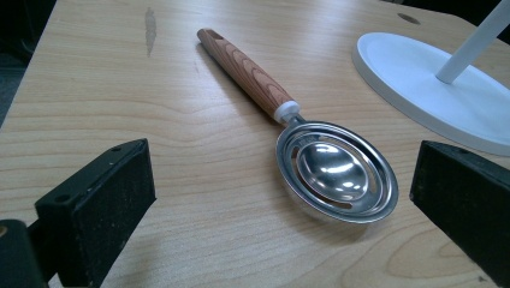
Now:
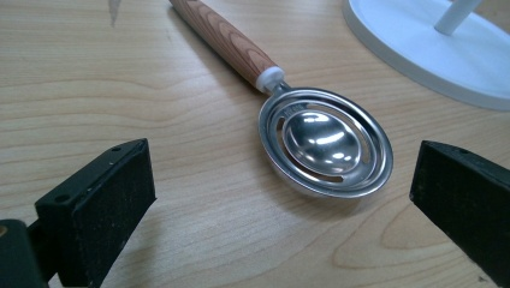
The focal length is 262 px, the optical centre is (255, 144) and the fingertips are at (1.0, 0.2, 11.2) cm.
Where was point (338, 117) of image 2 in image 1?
[347, 149]
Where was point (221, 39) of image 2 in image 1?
[245, 73]
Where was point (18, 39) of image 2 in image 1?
[69, 62]
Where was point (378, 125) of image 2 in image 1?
[384, 159]
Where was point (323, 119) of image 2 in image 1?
[334, 150]
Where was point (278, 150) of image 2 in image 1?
[293, 175]
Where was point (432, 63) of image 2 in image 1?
[434, 107]
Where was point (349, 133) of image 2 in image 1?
[357, 165]
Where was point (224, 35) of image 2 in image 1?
[247, 70]
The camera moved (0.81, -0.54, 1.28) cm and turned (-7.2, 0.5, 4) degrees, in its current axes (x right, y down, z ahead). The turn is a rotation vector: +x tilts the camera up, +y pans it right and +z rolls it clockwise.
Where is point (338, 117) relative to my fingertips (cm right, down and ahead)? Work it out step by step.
Match in image 1: (347, 149)
Lens distortion: small
Corrected for the turn = (347, 149) rotated by (7.2, -0.5, -4) degrees = (344, 110)
Parallax in y = 110 - 117 = -7 px, too small to triangulate
Depth by eye ≈ 15.1 cm
Right of the camera = (x - centre x) * depth / focal length = (338 - 255) * 15.1 / 262 = 4.8 cm
Down from the camera = (y - centre y) * depth / focal length = (117 - 144) * 15.1 / 262 = -1.6 cm
From the fingertips = (right, down, depth) - fingertips = (4.8, -1.6, 15.1) - (1.0, 0.2, 11.2) = (3.8, -1.8, 3.9) cm
Between the fingers? no
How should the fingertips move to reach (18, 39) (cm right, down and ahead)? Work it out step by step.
Match in image 1: (69, 62)
Lens distortion: small
Corrected for the turn = (69, 62) rotated by (7.2, -0.5, -4) degrees = (50, 38)
Parallax in x = 50 - 18 = 32 px
Pixels from centre = 50 - 255 = -205 px
Depth = (focal length * move right - pixels from centre * move ahead) / parallax = (262 * 0.81 - (-205) * 1.28) / 32 = (212.22 - (-262.4)) / 32 = 474.62 / 32 = 14.8 cm
Right of the camera = (x - centre x) * depth / focal length = (18 - 255) * 14.8 / 262 = -13.4 cm
Down from the camera = (y - centre y) * depth / focal length = (39 - 144) * 14.8 / 262 = -5.9 cm
From the fingertips = (right, down, depth) - fingertips = (-13.4, -5.9, 14.8) - (1.0, 0.2, 11.2) = (-14.4, -6.1, 3.6) cm
Between the fingers? no
